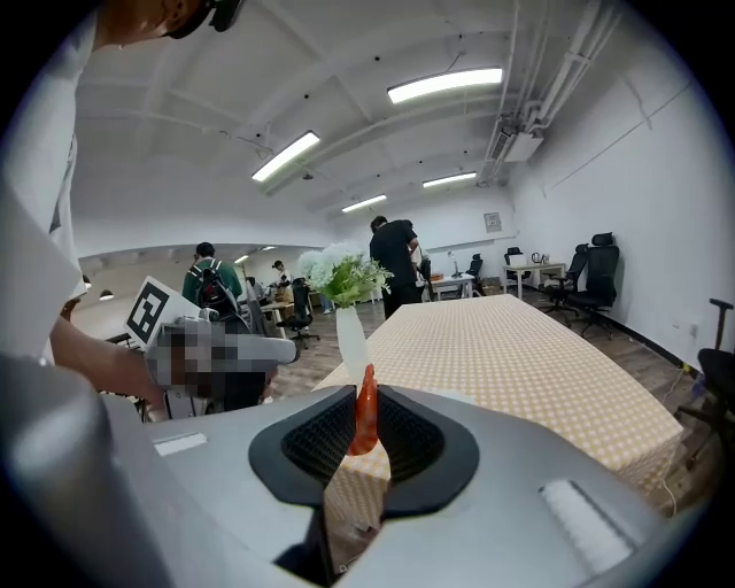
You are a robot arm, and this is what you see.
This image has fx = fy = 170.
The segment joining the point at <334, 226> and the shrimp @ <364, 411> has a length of 19 feet.
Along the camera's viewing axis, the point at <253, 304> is 9 feet out.
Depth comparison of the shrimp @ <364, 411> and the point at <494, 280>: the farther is the point at <494, 280>.
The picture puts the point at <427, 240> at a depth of 16 feet.
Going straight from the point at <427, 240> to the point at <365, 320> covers 10 feet.
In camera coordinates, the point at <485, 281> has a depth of 14 feet.
